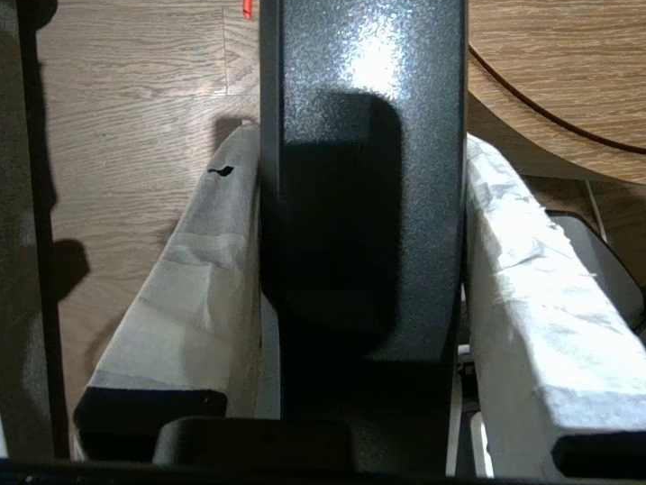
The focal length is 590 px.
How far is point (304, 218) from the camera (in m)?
0.11
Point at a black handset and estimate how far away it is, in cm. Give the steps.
Position in the image: (360, 24)
Edges: (260, 157), (463, 157)
Size in pixels = 463 - 260 = 203 px
Real size: about 3.9 cm
Distance from the camera = focal length * real size / size in pixels = 590 * 3.9 / 203 = 11.3 cm
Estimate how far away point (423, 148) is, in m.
0.11
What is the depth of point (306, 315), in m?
0.11
